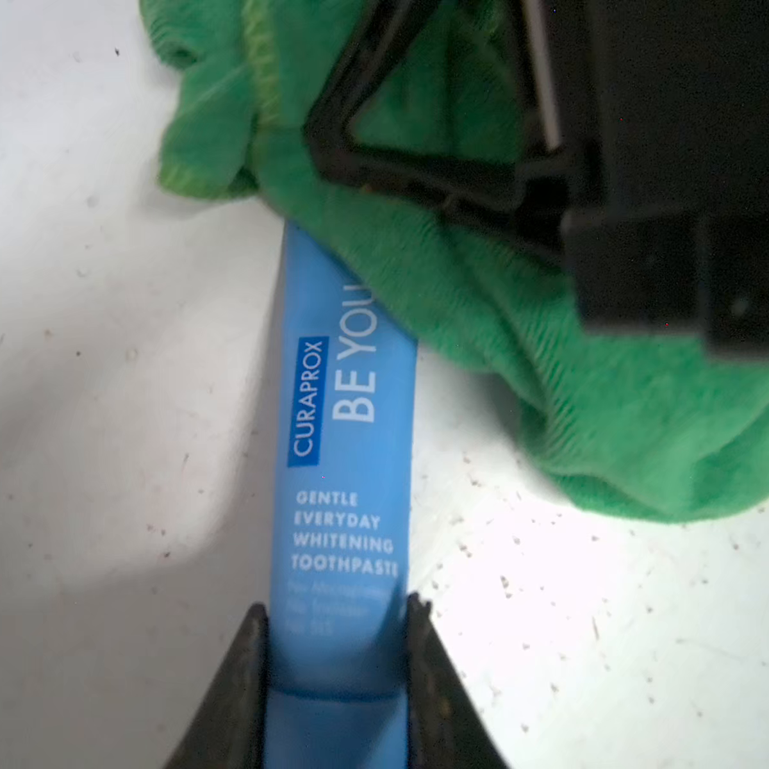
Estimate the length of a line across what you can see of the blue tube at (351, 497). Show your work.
Actual size ≈ 3.0 cm
Endpoints: (275, 496), (409, 499)
Size in the image = √((409 − 275)² + (499 − 496)²) = 134 px
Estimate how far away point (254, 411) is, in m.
0.121
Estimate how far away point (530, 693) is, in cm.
11.1
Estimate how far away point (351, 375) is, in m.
0.100
